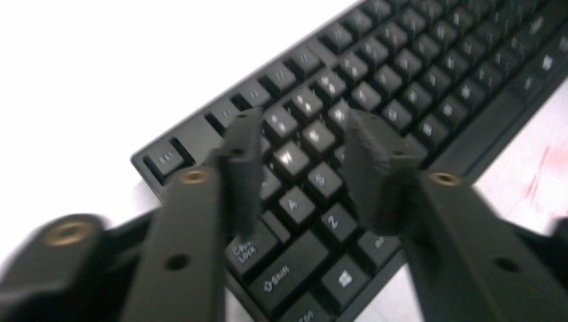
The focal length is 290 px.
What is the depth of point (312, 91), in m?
0.166
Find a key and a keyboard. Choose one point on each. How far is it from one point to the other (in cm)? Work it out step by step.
Key: at (288, 273), depth ~ 12.8 cm
Keyboard: at (448, 65), depth ~ 17.5 cm
Offset across the image ~ 14.5 cm
Depth offset = 17.5 - 12.8 = 4.7 cm
Distance = sqrt(offset across the image**2 + depth offset**2) = sqrt(14.5**2 + 4.7**2) = 15.2 cm
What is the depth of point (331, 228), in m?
0.136
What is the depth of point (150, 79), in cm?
18.2
